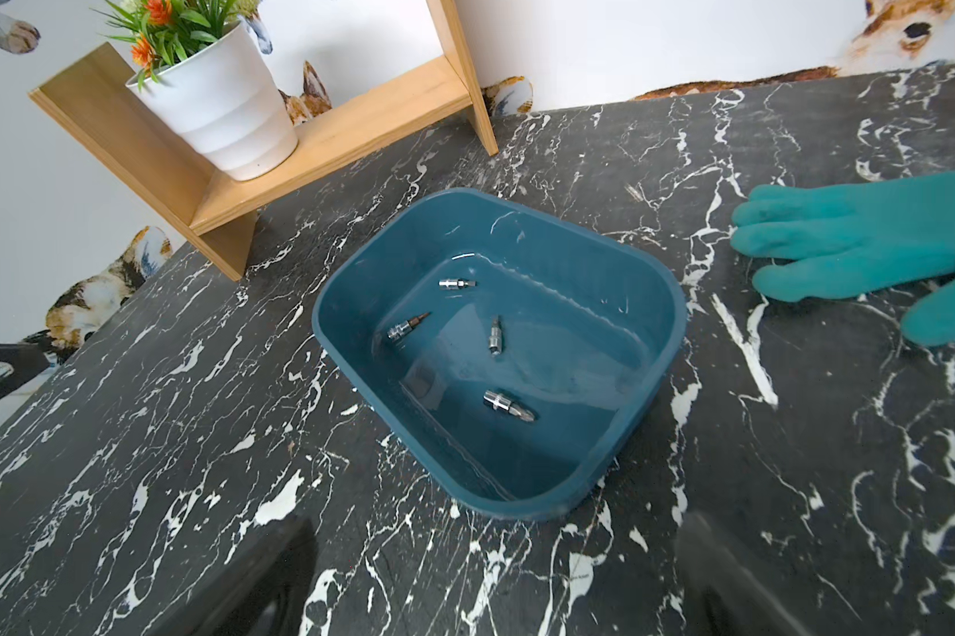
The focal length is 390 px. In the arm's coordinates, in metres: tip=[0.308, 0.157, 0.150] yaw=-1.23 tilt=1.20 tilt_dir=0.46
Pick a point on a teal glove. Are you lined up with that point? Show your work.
Teal glove: at (867, 238)
Spot straight below the gripper: (579, 605)
Error right in the picture ≈ 0.207 m
Error up in the picture ≈ 0.172 m
Picture right, in the arm's axes = (cos(yaw), sin(yaw)) = (cos(-1.23), sin(-1.23)) = (0.334, -0.942)
Picture up, in the arm's axes = (-sin(yaw), cos(yaw)) = (0.942, 0.334)
Move = error right · picture right + error up · picture up = 0.207 · (0.334, -0.942) + 0.172 · (0.942, 0.334) = (0.231, -0.138) m
New position = tip + move = (0.308, 0.157) + (0.231, -0.138) = (0.539, 0.019) m
Distance to move = √(0.231² + (-0.138)²) = 0.269 m
Lined up (within 0.02 m)? 0.269 ≥ 0.02, so no
